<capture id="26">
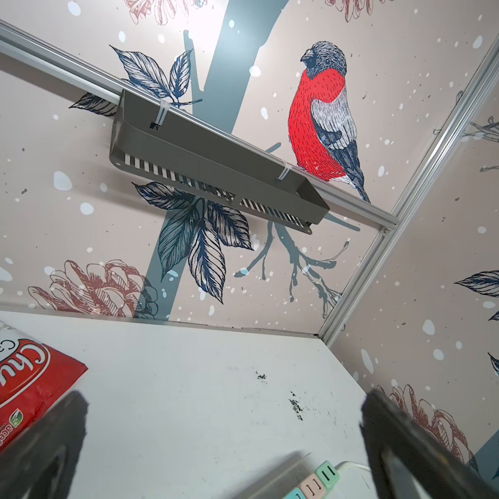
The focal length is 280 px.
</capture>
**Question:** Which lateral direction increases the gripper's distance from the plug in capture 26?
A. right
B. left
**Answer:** B

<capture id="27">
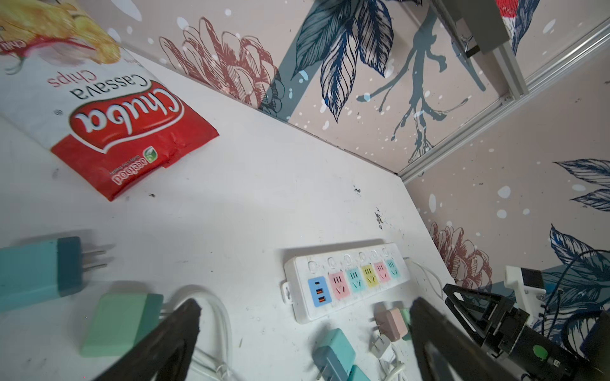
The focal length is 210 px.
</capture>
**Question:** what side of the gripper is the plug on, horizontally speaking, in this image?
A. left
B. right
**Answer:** A

